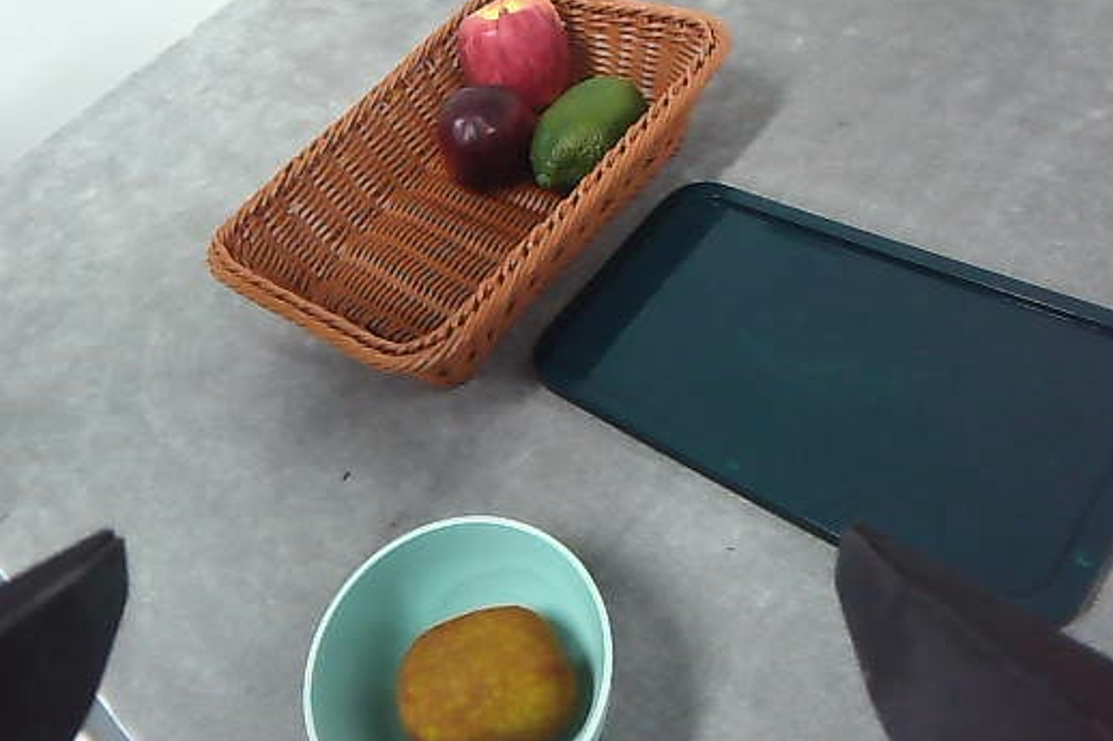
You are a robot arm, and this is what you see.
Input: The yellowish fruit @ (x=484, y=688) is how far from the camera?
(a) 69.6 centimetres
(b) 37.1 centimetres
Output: (b) 37.1 centimetres
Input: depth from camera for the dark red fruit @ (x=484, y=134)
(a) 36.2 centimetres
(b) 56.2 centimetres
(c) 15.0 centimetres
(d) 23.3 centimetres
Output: (b) 56.2 centimetres
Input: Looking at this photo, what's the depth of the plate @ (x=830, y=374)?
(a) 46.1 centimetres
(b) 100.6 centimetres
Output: (a) 46.1 centimetres
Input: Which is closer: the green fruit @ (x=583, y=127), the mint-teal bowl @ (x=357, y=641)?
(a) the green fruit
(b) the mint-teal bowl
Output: (b) the mint-teal bowl
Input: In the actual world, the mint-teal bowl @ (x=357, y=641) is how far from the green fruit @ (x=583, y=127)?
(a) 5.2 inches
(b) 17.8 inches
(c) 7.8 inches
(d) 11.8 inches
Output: (d) 11.8 inches
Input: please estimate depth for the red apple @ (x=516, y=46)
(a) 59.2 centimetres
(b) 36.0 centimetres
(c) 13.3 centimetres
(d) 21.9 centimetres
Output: (a) 59.2 centimetres
